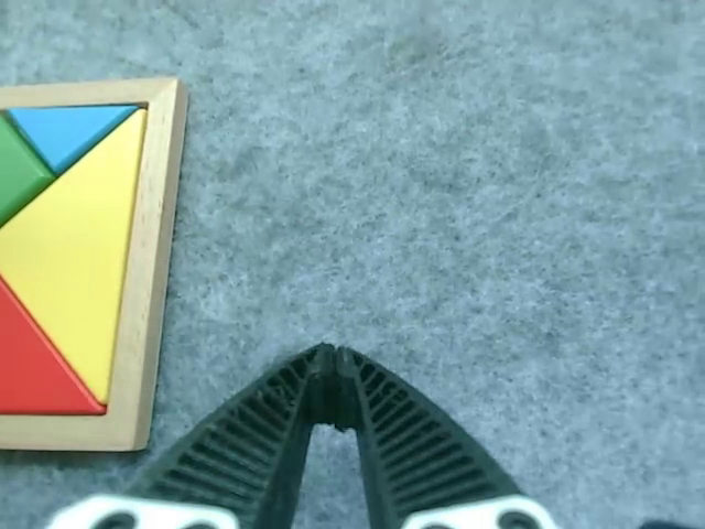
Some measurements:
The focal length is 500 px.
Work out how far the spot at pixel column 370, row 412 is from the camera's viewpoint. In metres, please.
0.101m
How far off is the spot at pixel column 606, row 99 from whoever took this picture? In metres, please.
0.157m
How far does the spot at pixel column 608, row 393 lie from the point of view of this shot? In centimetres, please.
13.6cm
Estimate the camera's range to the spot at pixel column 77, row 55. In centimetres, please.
18.4cm
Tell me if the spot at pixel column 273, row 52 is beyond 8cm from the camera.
Yep
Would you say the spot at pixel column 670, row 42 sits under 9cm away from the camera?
Nope
